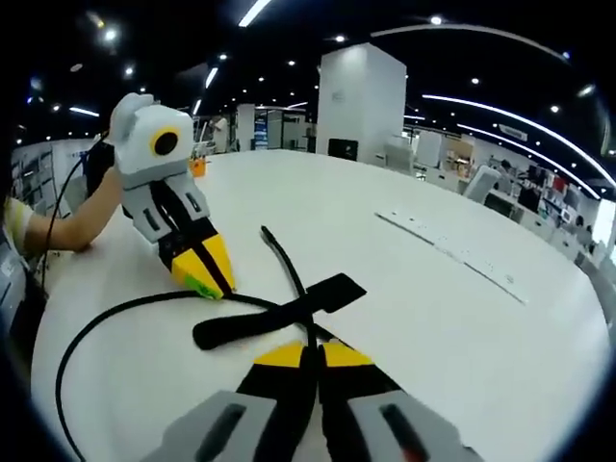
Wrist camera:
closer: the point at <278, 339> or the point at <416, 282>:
The point at <278, 339>
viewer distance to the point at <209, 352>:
11 centimetres
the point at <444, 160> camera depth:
182 centimetres
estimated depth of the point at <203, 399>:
8 centimetres
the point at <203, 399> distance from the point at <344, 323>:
11 centimetres
